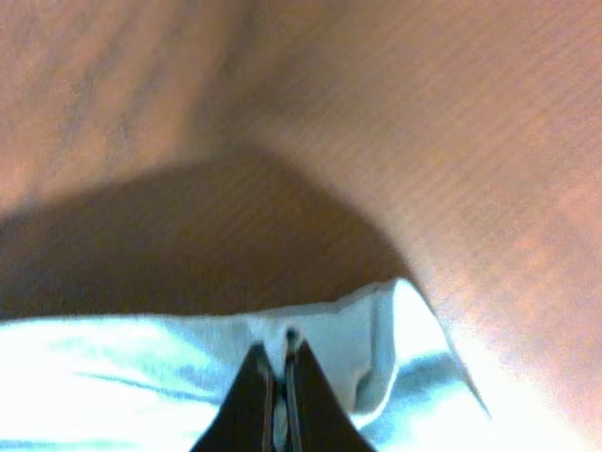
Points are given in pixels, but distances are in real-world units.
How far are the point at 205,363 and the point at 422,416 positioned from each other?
9.0 cm

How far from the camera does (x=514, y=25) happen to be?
153 mm

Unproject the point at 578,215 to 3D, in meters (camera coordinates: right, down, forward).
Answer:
(0.108, -0.004, 0.163)

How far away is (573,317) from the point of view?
0.558ft

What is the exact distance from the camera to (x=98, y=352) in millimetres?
156

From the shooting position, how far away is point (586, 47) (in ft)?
0.505

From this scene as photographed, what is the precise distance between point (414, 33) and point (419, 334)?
11.7 centimetres

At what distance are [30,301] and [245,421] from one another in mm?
164

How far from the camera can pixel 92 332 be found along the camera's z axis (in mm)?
153

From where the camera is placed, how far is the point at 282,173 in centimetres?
16.4

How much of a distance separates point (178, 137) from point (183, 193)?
0.023 metres

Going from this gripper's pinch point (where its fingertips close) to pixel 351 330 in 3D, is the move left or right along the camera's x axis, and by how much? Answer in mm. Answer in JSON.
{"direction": "right", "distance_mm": 26}

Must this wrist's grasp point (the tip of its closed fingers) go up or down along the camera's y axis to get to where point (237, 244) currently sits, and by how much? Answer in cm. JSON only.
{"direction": "up", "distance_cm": 2.7}

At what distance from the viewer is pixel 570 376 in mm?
174

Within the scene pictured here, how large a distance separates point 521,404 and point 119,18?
0.754 feet

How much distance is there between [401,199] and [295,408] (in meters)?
0.115

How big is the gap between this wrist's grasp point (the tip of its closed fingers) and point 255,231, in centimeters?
8.1

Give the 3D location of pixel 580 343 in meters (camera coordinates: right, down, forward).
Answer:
(0.114, 0.048, 0.172)

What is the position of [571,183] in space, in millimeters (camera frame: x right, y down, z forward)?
(104, -16, 162)

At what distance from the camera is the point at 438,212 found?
6.49 inches

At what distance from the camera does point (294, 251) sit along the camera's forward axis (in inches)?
6.66

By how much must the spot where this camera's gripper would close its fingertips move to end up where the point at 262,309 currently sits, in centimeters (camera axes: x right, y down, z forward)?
(-1.1, 0.1, 7.9)
